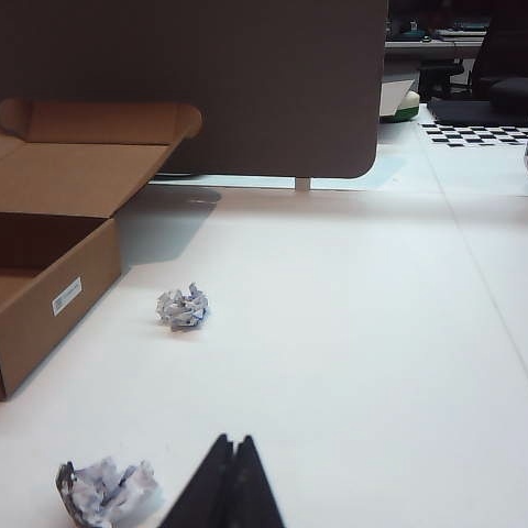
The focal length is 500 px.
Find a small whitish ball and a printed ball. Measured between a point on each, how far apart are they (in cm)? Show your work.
Small whitish ball: pixel (182, 307), depth ≈ 40.9 cm
Printed ball: pixel (109, 491), depth ≈ 26.1 cm
Gap across the image ≈ 8.2 cm
Depth gap = 40.9 - 26.1 = 14.8 cm
Distance = √(gap across the image² + depth gap²) = √(8.2² + 14.8²) = 16.9 cm
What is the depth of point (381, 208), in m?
0.661
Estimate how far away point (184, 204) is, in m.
0.679
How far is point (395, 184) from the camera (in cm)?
75.0
